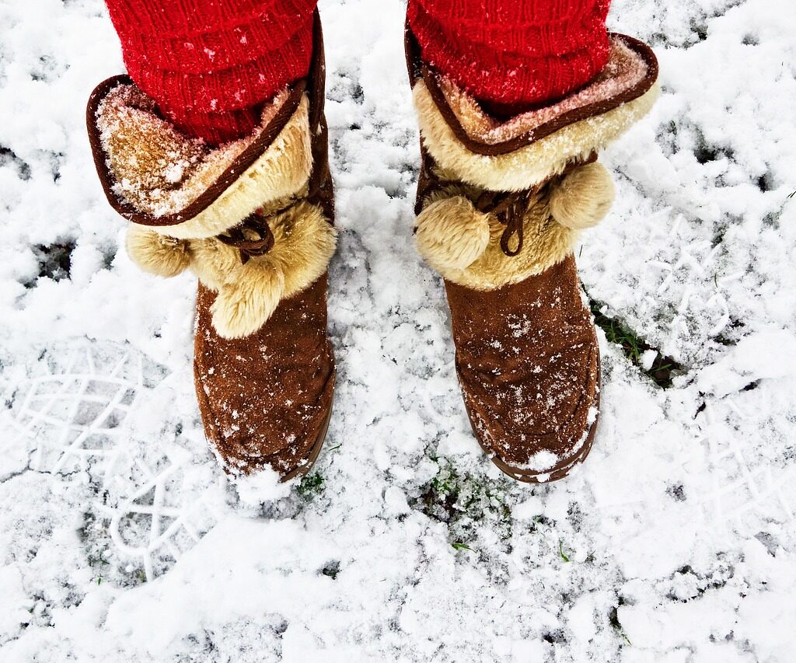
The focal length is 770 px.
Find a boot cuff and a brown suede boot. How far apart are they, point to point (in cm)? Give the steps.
Boot cuff: pixel (537, 127), depth ≈ 43.7 cm
Brown suede boot: pixel (236, 258), depth ≈ 52.8 cm
Offset in the image plane ≈ 20.2 cm
Depth offset = 52.8 - 43.7 = 9.1 cm
Total distance = √(offset in the image plane² + depth offset²) = √(20.2² + 9.1²) = 22.2 cm
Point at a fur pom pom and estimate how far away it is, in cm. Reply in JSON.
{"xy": [452, 234], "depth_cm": 53.0}
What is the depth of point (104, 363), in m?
0.71
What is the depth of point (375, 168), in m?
0.73
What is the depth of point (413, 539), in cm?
66.9
